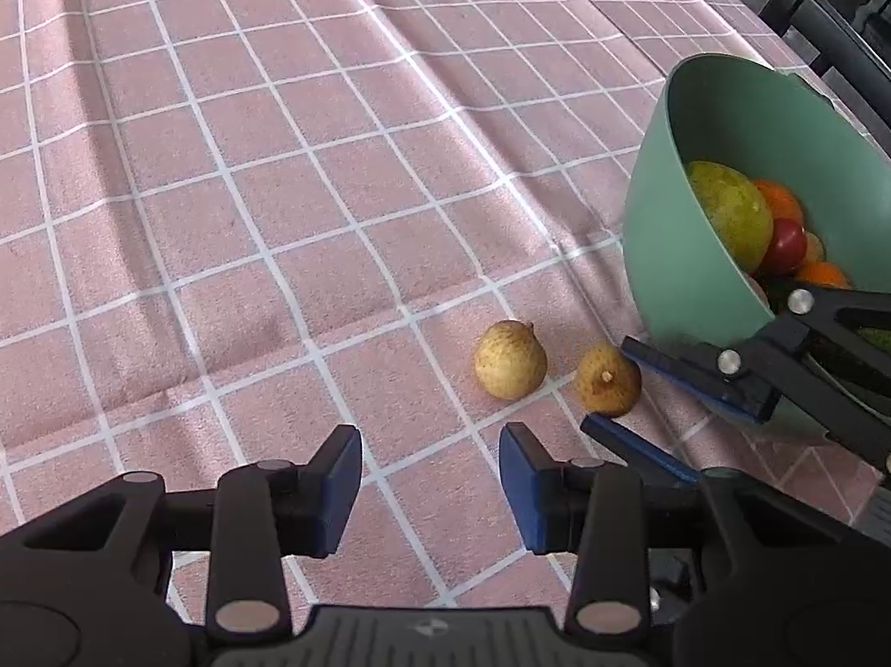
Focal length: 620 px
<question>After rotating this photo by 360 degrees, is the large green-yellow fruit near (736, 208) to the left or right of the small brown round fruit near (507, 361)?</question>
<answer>right</answer>
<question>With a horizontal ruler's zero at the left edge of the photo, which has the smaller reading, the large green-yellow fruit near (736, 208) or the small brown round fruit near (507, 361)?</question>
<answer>the small brown round fruit</answer>
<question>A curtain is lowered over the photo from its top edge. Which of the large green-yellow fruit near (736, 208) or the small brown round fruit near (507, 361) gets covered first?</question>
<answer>the large green-yellow fruit</answer>
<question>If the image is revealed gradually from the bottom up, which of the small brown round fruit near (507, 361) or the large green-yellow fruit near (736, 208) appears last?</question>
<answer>the large green-yellow fruit</answer>
